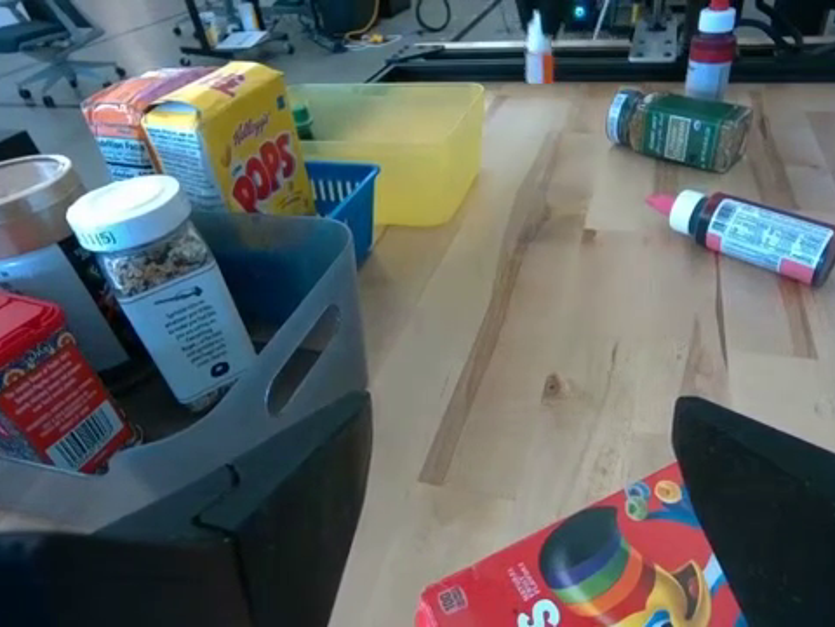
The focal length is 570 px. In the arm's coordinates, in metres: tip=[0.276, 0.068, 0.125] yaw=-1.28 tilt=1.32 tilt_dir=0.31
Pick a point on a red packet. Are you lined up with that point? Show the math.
Red packet: at (607, 566)
Going straight down, the gripper lands: below the image
Error right in the image ≈ 0.023 m
Error up in the image ≈ 0.017 m
Image right, in the arm's axes = (cos(yaw), sin(yaw)) = (cos(-1.28), sin(-1.28)) = (0.287, -0.958)
Image up, in the arm's axes = (-sin(yaw), cos(yaw)) = (0.958, 0.287)
Move = error right × image right + error up × image up = 0.023 × (0.287, -0.958) + 0.017 × (0.958, 0.287) = (0.023, -0.017) m
New position = tip + move = (0.276, 0.068) + (0.023, -0.017) = (0.299, 0.051) m
Length of the move = √(0.023² + (-0.017)²) = 0.029 m
Lined up (within 0.02 m)? 0.029 ≥ 0.02, so no
